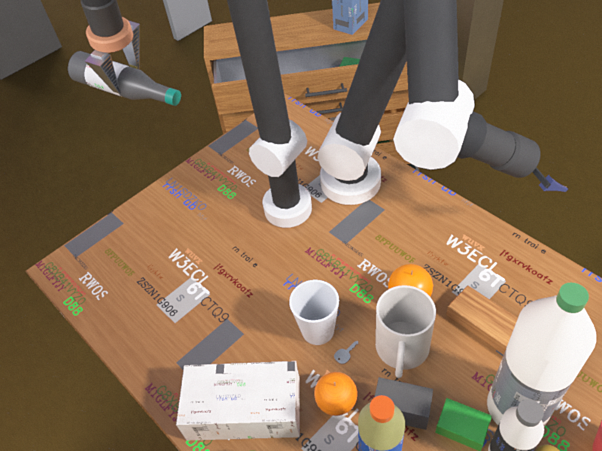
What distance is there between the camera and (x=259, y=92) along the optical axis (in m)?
0.914

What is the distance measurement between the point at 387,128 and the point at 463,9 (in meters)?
0.543

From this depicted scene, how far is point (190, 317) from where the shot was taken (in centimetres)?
103.0

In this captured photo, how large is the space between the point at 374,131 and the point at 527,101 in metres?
1.644

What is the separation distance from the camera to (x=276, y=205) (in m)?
1.124

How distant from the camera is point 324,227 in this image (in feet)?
3.711

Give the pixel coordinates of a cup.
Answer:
(315, 307)

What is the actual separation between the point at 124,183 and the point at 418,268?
165.1cm

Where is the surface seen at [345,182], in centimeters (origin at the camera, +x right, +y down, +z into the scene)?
(8.5, -8.4, 114.7)

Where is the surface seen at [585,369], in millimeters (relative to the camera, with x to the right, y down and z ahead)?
(436, 221, 911)

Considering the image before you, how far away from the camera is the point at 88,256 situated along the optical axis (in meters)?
1.135

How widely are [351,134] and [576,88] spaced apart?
182.4 centimetres

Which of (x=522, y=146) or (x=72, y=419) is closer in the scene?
(x=522, y=146)

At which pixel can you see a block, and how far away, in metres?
(483, 318), 0.948 metres

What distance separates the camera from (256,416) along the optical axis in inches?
33.11

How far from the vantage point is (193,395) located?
870 millimetres

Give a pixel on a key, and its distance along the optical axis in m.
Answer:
[344, 354], 0.957 m

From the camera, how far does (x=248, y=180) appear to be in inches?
48.27

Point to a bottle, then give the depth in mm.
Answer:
(519, 428), 733 mm

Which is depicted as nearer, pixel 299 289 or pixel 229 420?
pixel 229 420

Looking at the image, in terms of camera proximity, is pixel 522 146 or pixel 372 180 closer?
pixel 522 146
